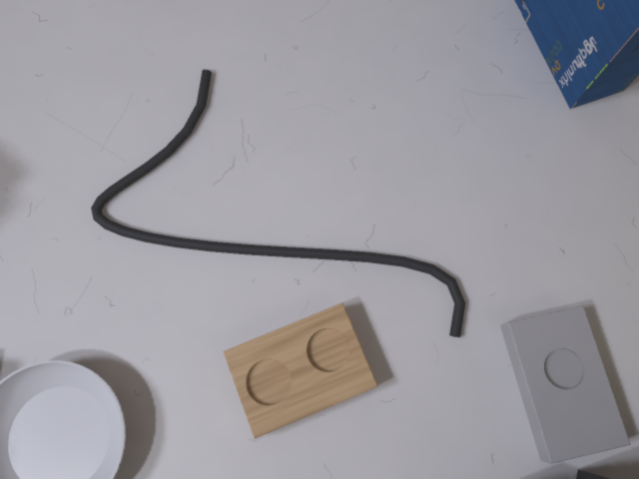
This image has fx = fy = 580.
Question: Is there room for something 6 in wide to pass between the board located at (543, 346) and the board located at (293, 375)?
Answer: No

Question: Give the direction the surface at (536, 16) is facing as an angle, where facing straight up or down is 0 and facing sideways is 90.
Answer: 90 deg

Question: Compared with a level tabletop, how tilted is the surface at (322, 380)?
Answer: 0 deg

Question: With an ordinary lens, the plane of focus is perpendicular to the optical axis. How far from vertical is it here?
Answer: 75 deg

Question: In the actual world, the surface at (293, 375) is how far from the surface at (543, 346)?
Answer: 5 in

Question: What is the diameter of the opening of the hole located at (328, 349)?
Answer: 1 in

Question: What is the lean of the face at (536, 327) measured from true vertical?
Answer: 90 deg

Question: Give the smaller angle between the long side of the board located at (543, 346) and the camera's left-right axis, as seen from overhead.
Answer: 78 deg

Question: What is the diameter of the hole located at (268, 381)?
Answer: 1 in

